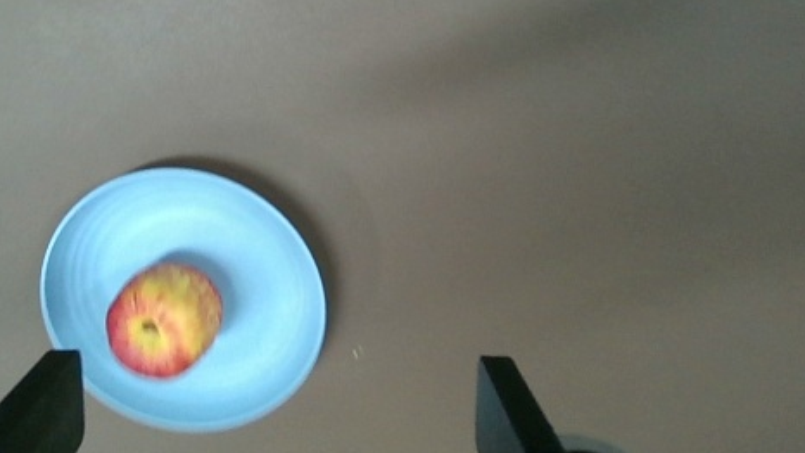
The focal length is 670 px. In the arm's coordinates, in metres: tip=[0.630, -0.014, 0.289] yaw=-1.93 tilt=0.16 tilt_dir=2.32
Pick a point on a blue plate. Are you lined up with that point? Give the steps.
Blue plate: at (166, 213)
Going straight down, the gripper lands at: (337, 136)
Offset right in the picture ≈ -0.120 m
Offset up in the picture ≈ -0.053 m
Picture right, in the arm's axes = (cos(yaw), sin(yaw)) = (cos(-1.93), sin(-1.93)) = (-0.352, -0.936)
Picture up, in the arm's axes = (-sin(yaw), cos(yaw)) = (0.936, -0.352)
Move = offset right × picture right + offset up × picture up = -0.120 × (-0.352, -0.936) + (-0.053) × (0.936, -0.352) = (-0.007, 0.131) m
Goal = tip + move = (0.630, -0.014) + (-0.007, 0.131) = (0.623, 0.117) m
Length of the move = √((-0.007)² + 0.131²) = 0.131 m
Lined up (within 0.02 m)? 0.131 ≥ 0.02, so no
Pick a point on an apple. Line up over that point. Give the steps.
Apple: at (166, 315)
Going straight down, the gripper lands at: (337, 136)
Offset right in the picture ≈ -0.107 m
Offset up in the picture ≈ -0.101 m
Picture right, in the arm's axes = (cos(yaw), sin(yaw)) = (cos(-1.93), sin(-1.93)) = (-0.352, -0.936)
Picture up, in the arm's axes = (-sin(yaw), cos(yaw)) = (0.936, -0.352)
Move = offset right × picture right + offset up × picture up = -0.107 × (-0.352, -0.936) + (-0.101) × (0.936, -0.352) = (-0.057, 0.136) m
Goal = tip + move = (0.630, -0.014) + (-0.057, 0.136) = (0.573, 0.122) m
Length of the move = √((-0.057)² + 0.136²) = 0.147 m
Lined up already (within 0.02 m)? 0.147 ≥ 0.02, so no
